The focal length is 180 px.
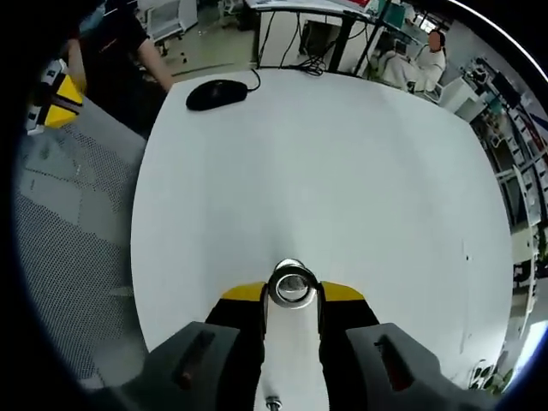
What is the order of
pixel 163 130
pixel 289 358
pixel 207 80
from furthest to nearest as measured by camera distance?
pixel 207 80 > pixel 163 130 > pixel 289 358

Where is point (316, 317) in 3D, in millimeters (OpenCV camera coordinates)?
(35, 131, 179)

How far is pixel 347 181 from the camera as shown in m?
0.24

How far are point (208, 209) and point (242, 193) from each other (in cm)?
4.8

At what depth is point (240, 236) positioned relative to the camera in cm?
20.3

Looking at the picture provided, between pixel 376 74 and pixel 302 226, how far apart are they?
94.23 inches

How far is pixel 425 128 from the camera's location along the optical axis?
33.6 centimetres

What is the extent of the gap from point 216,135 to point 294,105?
5.72 inches

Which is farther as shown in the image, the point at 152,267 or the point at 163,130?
the point at 163,130

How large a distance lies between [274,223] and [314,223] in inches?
1.93

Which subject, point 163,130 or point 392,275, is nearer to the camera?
point 392,275

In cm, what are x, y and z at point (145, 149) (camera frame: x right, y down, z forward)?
(-24.8, -9.6, 23.6)

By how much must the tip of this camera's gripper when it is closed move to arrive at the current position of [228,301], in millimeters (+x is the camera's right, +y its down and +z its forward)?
(-41, -5, -48)

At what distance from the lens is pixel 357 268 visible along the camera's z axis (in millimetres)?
204

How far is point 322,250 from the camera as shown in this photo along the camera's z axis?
0.21 meters

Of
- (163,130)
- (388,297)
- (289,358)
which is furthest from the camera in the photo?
(163,130)

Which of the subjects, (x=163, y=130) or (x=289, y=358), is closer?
(x=289, y=358)

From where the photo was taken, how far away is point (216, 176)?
225 millimetres

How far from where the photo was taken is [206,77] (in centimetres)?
30.6

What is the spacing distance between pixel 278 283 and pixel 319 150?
20.1 centimetres

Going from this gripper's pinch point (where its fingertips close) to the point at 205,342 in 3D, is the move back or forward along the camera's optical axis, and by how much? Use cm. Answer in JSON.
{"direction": "back", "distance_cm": 8.2}

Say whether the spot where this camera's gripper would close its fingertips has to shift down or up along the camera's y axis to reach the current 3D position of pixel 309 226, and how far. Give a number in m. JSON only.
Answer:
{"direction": "up", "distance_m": 0.028}

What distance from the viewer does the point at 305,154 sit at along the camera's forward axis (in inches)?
9.92

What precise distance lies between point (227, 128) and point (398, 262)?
12.82 inches

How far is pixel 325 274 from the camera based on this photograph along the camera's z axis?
0.20 meters

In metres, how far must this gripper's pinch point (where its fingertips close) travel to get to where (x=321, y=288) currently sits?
0.03

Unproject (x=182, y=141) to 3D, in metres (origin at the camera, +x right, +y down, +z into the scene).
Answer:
(-0.163, -0.099, 0.240)
